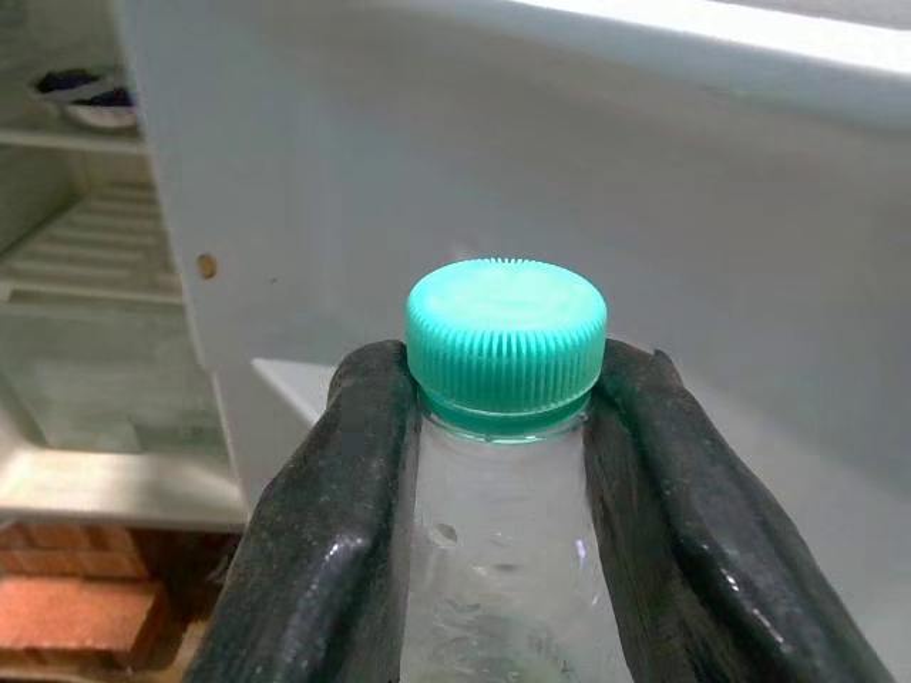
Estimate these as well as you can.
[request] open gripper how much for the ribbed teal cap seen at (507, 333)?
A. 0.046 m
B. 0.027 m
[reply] B. 0.027 m
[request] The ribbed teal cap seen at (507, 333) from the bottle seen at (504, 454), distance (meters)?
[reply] 0.020 m.
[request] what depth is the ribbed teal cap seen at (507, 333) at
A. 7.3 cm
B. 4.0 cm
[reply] A. 7.3 cm
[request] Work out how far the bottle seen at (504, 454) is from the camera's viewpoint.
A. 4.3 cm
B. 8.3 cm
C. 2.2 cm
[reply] B. 8.3 cm
